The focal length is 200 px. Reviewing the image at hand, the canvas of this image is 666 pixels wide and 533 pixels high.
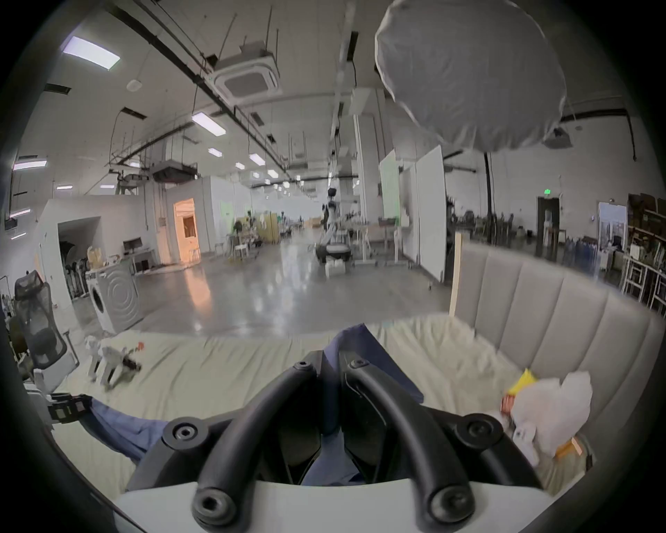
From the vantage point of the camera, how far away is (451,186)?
7.478m

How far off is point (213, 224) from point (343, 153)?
17.536 feet

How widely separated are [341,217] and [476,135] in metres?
3.243

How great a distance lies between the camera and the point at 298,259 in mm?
4698

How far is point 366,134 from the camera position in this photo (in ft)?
16.378

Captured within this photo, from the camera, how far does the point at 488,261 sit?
57.1 cm

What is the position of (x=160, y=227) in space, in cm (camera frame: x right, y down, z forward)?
(-636.0, -146.7, 534.9)

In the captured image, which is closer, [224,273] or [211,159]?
[224,273]

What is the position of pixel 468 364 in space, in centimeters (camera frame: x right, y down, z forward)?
(44.3, 31.9, 49.3)

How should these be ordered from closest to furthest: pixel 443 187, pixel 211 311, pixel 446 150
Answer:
1. pixel 443 187
2. pixel 211 311
3. pixel 446 150

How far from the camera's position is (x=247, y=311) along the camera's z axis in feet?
7.272

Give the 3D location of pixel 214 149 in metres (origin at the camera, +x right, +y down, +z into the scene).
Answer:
(-4.531, -4.499, 5.765)

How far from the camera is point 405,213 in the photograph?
329.2 centimetres

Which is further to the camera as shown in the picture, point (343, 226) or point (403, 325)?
point (343, 226)

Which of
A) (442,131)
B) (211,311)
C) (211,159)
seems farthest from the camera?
(211,159)

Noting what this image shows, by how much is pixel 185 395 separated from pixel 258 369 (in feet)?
0.940

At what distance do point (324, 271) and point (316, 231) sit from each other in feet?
11.361

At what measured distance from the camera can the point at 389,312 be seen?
6.274ft

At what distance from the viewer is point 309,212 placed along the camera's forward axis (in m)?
6.921

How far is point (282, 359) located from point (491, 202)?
1.372m

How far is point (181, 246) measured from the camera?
588.6 centimetres

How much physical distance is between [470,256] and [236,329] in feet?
6.665

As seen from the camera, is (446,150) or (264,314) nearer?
(264,314)
